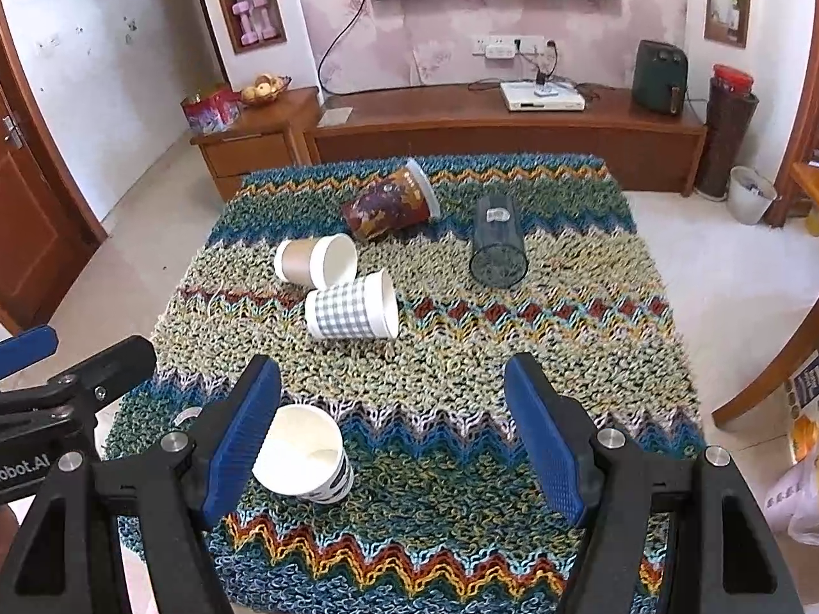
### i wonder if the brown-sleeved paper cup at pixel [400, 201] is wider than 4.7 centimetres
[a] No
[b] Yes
b

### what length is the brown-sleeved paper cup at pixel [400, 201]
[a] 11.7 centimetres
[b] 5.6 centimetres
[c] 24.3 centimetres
a

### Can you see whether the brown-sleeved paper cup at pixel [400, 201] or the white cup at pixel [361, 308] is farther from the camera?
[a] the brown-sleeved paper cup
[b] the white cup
a

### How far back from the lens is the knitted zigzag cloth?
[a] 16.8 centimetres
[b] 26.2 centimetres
b

